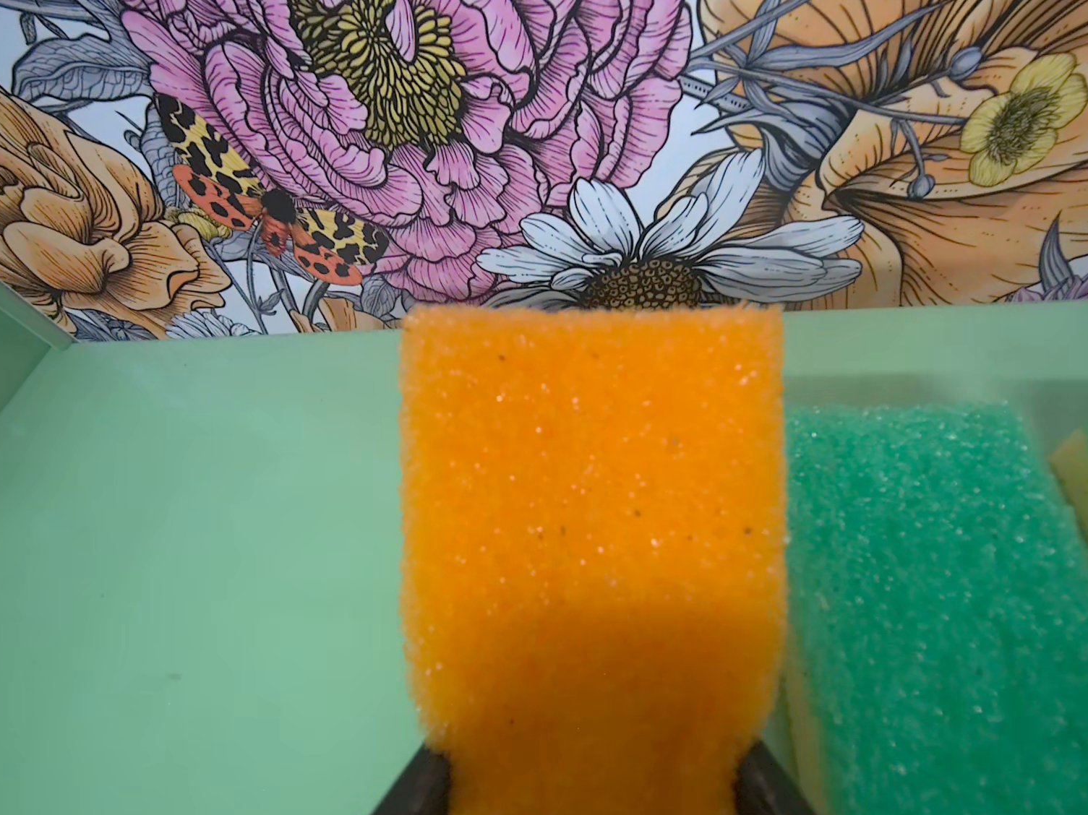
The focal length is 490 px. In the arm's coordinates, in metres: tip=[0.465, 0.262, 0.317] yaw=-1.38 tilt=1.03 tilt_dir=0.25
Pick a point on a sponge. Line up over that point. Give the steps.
Sponge: pixel (987, 748)
Spot straight below the gripper: (598, 747)
Gap right in the picture ≈ 0.079 m
Gap up in the picture ≈ -0.003 m
Picture right, in the arm's axes = (cos(yaw), sin(yaw)) = (cos(-1.38), sin(-1.38)) = (0.190, -0.982)
Picture up, in the arm's axes = (-sin(yaw), cos(yaw)) = (0.982, 0.190)
Move = gap right × picture right + gap up × picture up = 0.079 × (0.190, -0.982) + (-0.003) × (0.982, 0.190) = (0.012, -0.078) m
Goal = tip + move = (0.465, 0.262) + (0.012, -0.078) = (0.477, 0.184) m
Length of the move = √(0.012² + (-0.078)²) = 0.079 m
Lined up before moving (within 0.02 m)? 0.079 ≥ 0.02, so no
